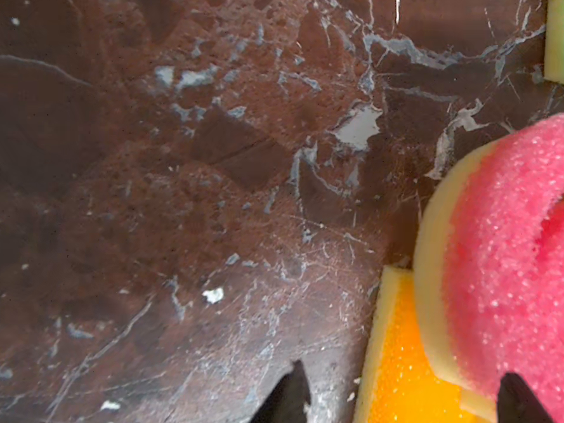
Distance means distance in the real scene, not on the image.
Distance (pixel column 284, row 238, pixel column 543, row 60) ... 14.7 centimeters
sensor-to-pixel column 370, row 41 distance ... 16.7 centimeters
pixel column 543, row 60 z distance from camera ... 18.0 centimeters
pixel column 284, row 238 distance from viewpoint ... 16.9 centimeters
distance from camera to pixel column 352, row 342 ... 17.5 centimeters
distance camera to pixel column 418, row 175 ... 17.4 centimeters
